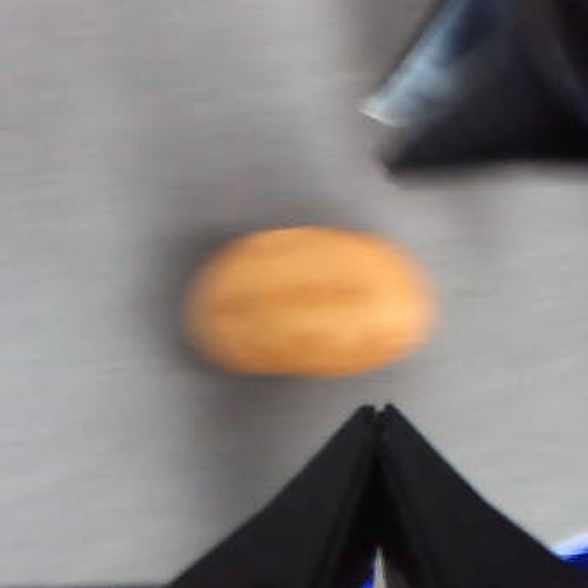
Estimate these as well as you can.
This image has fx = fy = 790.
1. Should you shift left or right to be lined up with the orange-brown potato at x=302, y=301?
Left
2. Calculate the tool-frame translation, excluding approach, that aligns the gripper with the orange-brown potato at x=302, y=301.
Left: 2.9 centimeters / down: 4.5 centimeters
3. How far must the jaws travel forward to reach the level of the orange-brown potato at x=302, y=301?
17.3 centimeters
